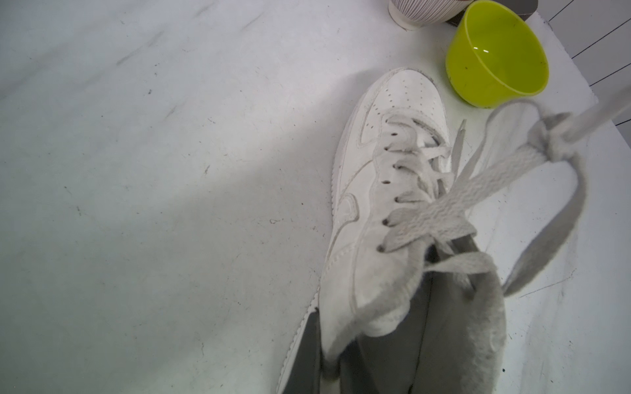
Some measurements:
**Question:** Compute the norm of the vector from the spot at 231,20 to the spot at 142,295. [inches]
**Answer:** ~8.6 inches

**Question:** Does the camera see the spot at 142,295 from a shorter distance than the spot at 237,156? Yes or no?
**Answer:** yes

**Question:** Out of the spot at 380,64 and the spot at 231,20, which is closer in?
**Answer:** the spot at 231,20

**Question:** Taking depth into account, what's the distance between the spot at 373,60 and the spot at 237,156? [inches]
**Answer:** ~6.8 inches

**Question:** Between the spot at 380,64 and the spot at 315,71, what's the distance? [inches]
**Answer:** ~3.0 inches

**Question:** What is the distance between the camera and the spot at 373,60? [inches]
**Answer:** ~9.3 inches

